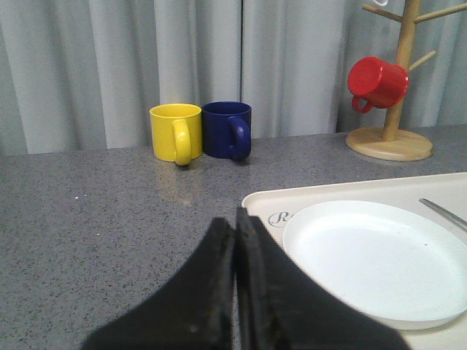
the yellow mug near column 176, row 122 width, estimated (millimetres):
84
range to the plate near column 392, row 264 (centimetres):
37.0
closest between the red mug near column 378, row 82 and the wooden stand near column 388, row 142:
red mug
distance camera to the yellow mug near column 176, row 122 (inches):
22.8
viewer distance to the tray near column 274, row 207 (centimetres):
47.5
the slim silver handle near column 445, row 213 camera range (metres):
0.455
